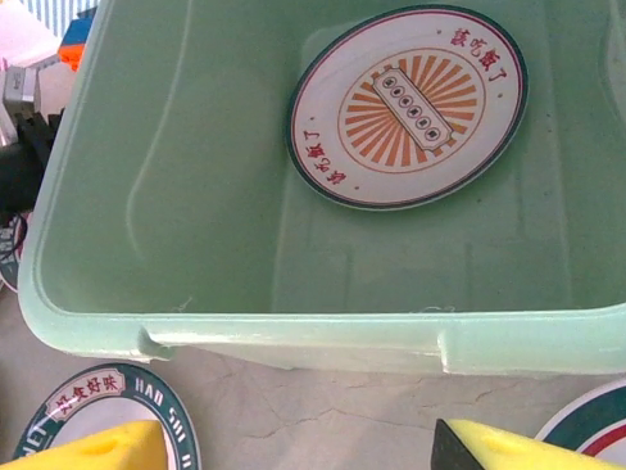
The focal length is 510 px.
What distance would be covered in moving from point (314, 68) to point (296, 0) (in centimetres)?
6.6

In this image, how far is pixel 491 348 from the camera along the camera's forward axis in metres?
0.13

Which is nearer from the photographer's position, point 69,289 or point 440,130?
point 69,289

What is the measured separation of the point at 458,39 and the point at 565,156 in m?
0.12

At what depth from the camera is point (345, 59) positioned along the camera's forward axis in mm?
421

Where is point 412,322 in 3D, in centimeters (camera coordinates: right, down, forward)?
(2.8, 2.5, 14.1)

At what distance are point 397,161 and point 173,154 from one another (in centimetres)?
16.3

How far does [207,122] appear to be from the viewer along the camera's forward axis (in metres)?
0.32

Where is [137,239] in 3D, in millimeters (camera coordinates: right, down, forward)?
(-91, 2, 259)

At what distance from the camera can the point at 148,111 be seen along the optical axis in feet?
0.91

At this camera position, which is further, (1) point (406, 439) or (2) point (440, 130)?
(2) point (440, 130)

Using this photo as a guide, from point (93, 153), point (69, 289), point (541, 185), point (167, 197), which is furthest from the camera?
point (541, 185)

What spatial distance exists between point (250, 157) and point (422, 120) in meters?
0.13

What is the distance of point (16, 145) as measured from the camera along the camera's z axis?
1.262 ft

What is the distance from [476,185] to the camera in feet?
1.17

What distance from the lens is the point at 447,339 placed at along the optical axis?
13.7 cm

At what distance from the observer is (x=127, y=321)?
178 millimetres

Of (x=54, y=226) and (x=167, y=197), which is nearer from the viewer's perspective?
(x=54, y=226)

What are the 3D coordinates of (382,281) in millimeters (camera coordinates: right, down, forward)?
(48, 33, 353)

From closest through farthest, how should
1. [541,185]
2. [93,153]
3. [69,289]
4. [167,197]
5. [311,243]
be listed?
[69,289], [93,153], [167,197], [541,185], [311,243]

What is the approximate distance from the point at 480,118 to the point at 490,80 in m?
0.03

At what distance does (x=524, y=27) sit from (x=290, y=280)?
0.26 meters

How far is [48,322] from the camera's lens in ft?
0.63
